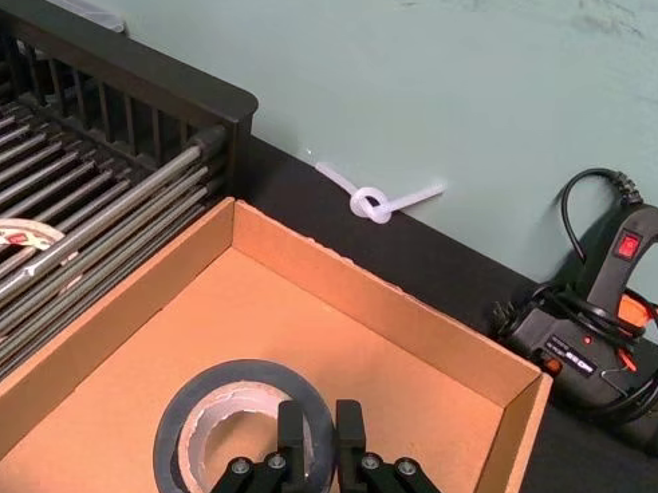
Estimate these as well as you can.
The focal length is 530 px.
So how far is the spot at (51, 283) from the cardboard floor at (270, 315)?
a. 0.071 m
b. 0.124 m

b.

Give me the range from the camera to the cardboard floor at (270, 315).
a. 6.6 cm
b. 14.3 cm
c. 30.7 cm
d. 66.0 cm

c.

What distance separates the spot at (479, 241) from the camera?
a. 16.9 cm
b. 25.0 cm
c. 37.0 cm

c.

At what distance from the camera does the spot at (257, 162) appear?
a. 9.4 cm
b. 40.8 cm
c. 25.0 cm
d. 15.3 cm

b.

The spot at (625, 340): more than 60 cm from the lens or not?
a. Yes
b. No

b.

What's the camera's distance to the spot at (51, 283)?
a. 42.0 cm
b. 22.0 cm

b.

